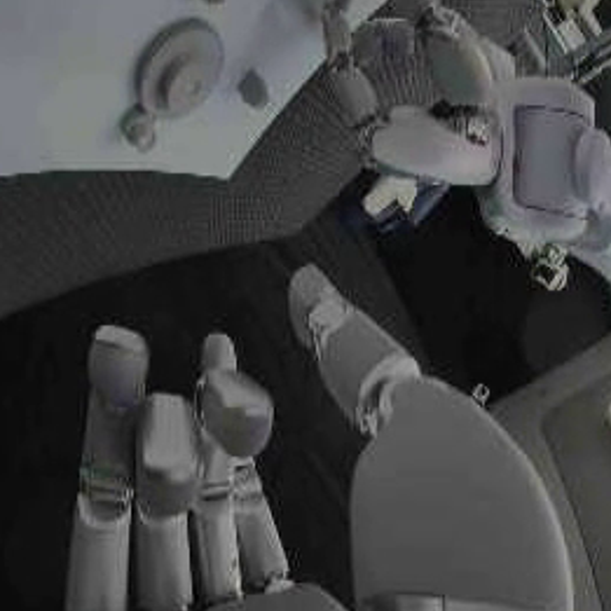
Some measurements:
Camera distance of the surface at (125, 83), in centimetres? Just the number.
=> 17
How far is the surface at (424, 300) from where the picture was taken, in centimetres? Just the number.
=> 272
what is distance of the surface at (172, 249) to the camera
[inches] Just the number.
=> 16
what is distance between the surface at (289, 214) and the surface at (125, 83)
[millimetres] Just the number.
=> 482
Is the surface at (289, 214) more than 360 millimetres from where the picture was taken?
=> yes
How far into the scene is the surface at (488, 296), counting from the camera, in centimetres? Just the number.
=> 248
